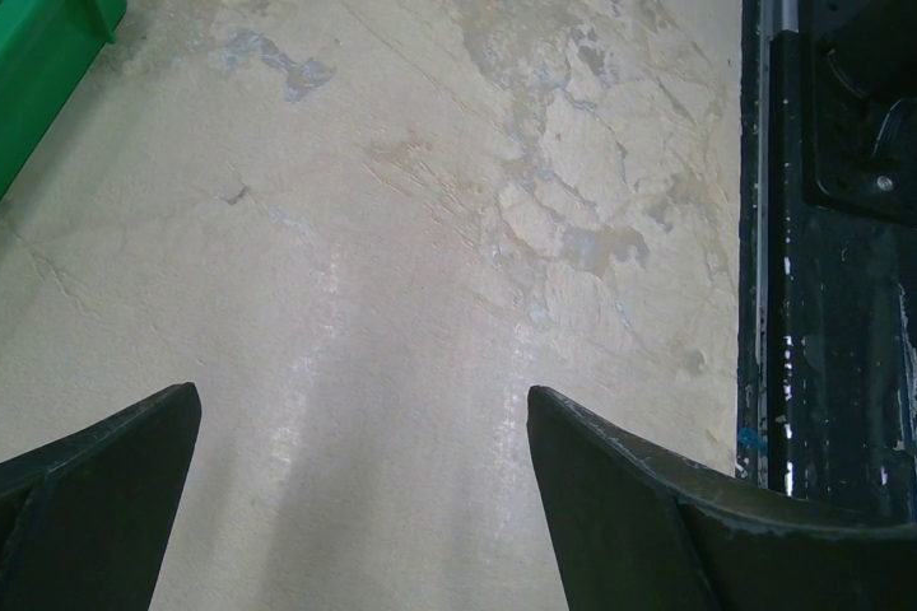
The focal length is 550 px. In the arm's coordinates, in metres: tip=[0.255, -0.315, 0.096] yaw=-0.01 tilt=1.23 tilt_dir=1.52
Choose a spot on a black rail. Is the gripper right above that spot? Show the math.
Black rail: at (834, 255)
Where the gripper would land: (346, 444)
Gap right in the picture ≈ 0.260 m
Gap up in the picture ≈ 0.106 m
Picture right, in the arm's axes = (cos(yaw), sin(yaw)) = (cos(-0.01), sin(-0.01)) = (1.000, -0.010)
Picture up, in the arm's axes = (-sin(yaw), cos(yaw)) = (0.010, 1.000)
Move = gap right × picture right + gap up × picture up = 0.260 × (1.000, -0.010) + 0.106 × (0.010, 1.000) = (0.261, 0.103) m
Target = tip + move = (0.255, -0.315) + (0.261, 0.103) = (0.516, -0.212) m
Length of the move = √(0.261² + 0.103²) = 0.281 m
Lined up (within 0.02 m)? 0.281 ≥ 0.02, so no
